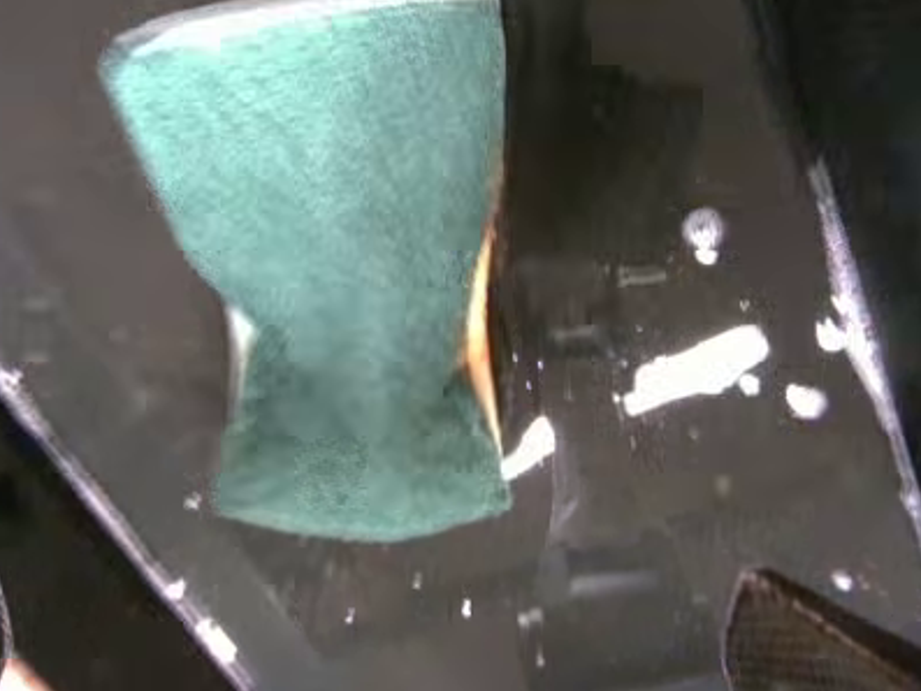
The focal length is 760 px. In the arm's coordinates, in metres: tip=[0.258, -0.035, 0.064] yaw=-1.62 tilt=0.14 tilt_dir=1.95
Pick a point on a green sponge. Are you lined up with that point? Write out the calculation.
Green sponge: at (309, 105)
Where the gripper would land: (393, 424)
Error right in the image ≈ -0.014 m
Error up in the image ≈ 0.053 m
Image right, in the arm's axes = (cos(yaw), sin(yaw)) = (cos(-1.62), sin(-1.62)) = (-0.049, -0.999)
Image up, in the arm's axes = (-sin(yaw), cos(yaw)) = (0.999, -0.049)
Move = error right × image right + error up × image up = -0.014 × (-0.049, -0.999) + 0.053 × (0.999, -0.049) = (0.054, 0.011) m
New position = tip + move = (0.258, -0.035) + (0.054, 0.011) = (0.312, -0.024) m
Length of the move = √(0.054² + 0.011²) = 0.055 m
Lined up (within 0.02 m)? 0.055 ≥ 0.02, so no
